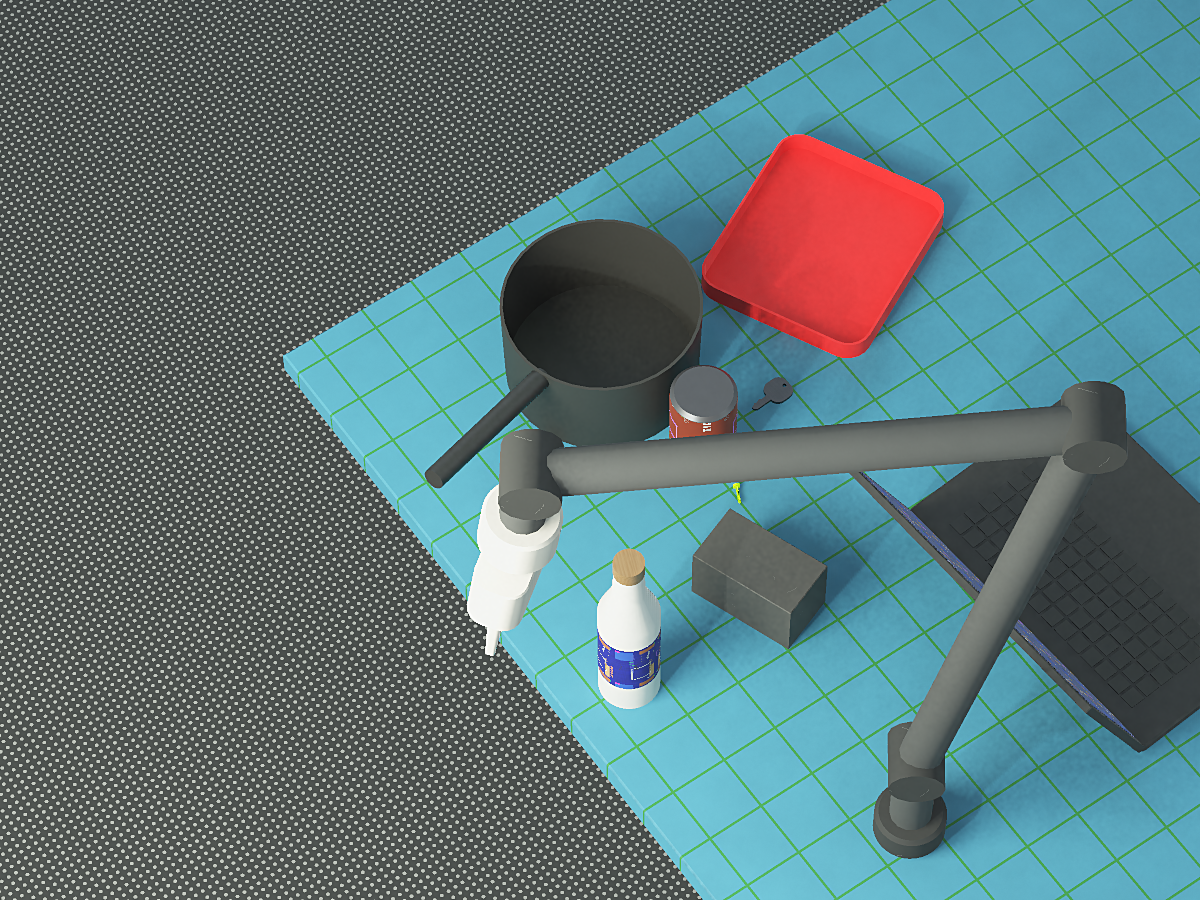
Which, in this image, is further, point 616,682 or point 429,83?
point 429,83

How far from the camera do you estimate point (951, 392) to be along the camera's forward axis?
15.277 feet

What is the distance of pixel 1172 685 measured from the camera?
14.669 feet

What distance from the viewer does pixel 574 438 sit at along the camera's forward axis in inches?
181.70

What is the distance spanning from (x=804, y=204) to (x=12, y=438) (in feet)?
4.03

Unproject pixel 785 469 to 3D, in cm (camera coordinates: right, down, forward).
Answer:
(15.1, 1.6, 379.4)

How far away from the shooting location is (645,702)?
14.678 ft

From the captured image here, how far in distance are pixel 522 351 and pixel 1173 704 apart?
2.448 ft

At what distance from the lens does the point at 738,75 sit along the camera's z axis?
5.83 m

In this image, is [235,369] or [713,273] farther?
[235,369]

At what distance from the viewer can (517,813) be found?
5.30 meters

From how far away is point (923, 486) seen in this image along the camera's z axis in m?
4.60

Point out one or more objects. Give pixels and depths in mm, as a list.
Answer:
- pot (591, 338): 4687 mm
- bottle (629, 635): 4354 mm

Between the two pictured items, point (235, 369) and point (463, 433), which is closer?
point (463, 433)

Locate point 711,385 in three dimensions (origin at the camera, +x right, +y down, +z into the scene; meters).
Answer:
(0.108, -0.062, 4.519)

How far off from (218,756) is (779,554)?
1.08m

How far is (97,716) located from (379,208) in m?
0.77

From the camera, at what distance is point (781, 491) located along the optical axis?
181.05 inches
